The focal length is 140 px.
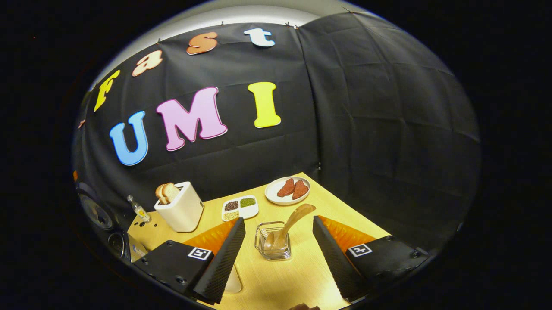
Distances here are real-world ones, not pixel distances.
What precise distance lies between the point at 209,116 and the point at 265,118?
32.2 cm

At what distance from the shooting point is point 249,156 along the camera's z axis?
0.79 metres

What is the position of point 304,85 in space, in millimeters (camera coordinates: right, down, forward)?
(208, -598, 849)

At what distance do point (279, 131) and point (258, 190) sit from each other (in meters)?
0.42

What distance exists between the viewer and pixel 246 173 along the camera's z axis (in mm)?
807

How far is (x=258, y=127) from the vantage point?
2.556 ft

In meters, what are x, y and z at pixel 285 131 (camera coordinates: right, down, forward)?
(0.060, -0.192, 0.860)

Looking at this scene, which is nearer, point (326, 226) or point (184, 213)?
point (326, 226)

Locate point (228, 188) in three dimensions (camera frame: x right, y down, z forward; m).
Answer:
(-0.282, 0.205, 0.779)

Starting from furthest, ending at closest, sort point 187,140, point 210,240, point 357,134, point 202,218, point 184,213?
1. point 357,134
2. point 187,140
3. point 202,218
4. point 184,213
5. point 210,240

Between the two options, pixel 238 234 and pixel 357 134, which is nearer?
pixel 238 234

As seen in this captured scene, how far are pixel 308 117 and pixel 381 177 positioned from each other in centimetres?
67.5

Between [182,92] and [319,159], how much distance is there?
1.06 meters

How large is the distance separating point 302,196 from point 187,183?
20.01 inches

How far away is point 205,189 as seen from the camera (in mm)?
721

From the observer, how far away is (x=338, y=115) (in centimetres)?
82.0

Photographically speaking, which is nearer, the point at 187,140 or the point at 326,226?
the point at 326,226

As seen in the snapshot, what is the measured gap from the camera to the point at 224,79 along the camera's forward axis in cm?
62.1

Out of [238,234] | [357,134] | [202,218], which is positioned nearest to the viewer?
[238,234]

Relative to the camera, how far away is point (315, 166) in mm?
1029

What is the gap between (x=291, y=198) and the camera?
56.5cm

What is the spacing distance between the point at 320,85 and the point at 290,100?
296 mm

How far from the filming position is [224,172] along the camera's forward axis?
74.9 cm
